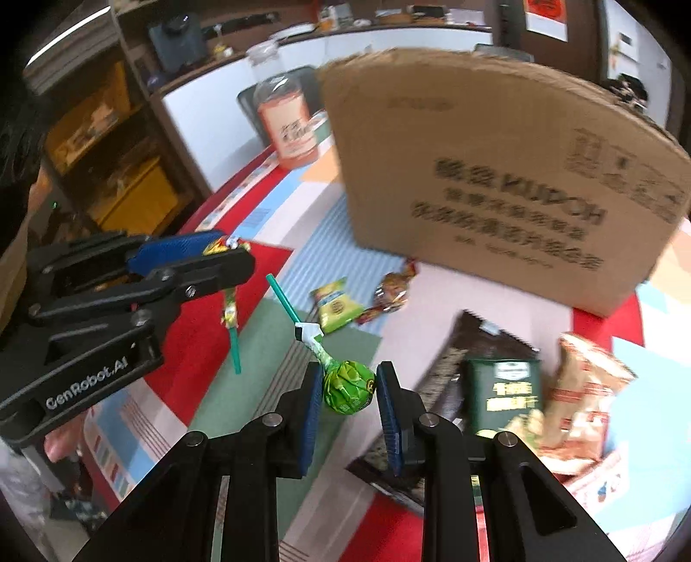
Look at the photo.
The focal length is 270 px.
<question>What depth does the camera see the dark wrapper at (458, 367) at? Spell it out.</question>
<answer>Fourteen centimetres.</answer>
<question>what is distance of the green-yellow candy packet at (334, 304) to the camera
Spell it out.</question>
<answer>Nineteen centimetres.</answer>
<question>Of the twisted foil candy at (390, 294) and the dark green pouch at (505, 395), which has the smaller depth?</question>
<answer>The dark green pouch.</answer>
<question>Next: point (414, 404) or point (557, 218), which is closer to the camera?</question>
<answer>Point (414, 404).</answer>
<question>Tell me how far it is between the twisted foil candy at (390, 294) and the green lollipop at (347, 387). Spell it out.</question>
<answer>Nine centimetres.</answer>
<question>Along the viewing direction, how far away is the green lollipop at (347, 387)? Spell it out.</question>
<answer>Ten centimetres.</answer>
<question>What is the depth value of point (453, 147)? Spell it out.</question>
<answer>Eleven centimetres.</answer>
<question>Where along the depth axis is point (380, 295), counting from the camera? Spell it out.</question>
<answer>Nineteen centimetres.</answer>
